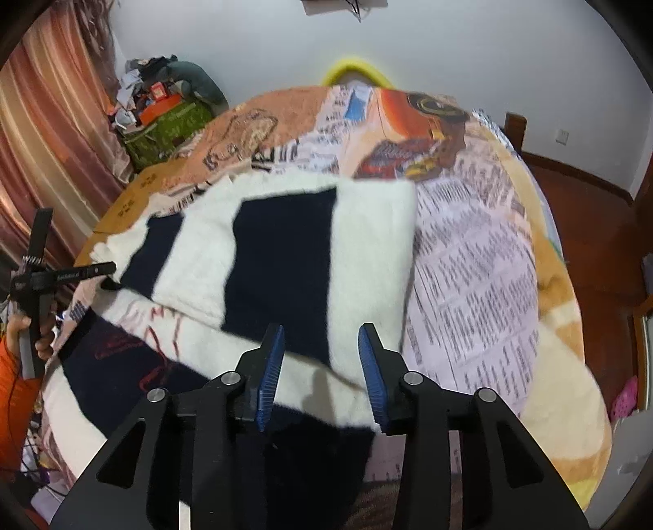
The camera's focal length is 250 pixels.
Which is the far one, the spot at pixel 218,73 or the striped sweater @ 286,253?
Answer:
the spot at pixel 218,73
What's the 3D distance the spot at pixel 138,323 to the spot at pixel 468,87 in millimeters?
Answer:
1548 mm
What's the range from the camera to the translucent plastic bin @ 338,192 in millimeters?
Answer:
I can't answer that: there isn't a translucent plastic bin in the photo.
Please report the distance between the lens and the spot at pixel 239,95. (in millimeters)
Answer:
1285 mm
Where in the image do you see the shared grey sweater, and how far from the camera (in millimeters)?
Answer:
I can't spot any shared grey sweater.
